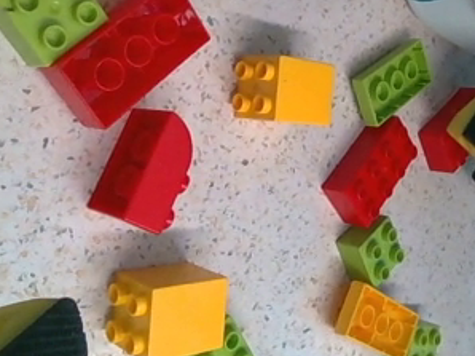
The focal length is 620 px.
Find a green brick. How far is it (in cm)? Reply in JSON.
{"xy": [45, 10], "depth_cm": 22.8}
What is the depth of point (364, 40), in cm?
38.3
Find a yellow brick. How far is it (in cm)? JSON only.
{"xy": [279, 88], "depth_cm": 29.3}
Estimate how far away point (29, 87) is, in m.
0.244
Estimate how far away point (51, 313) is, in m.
0.084
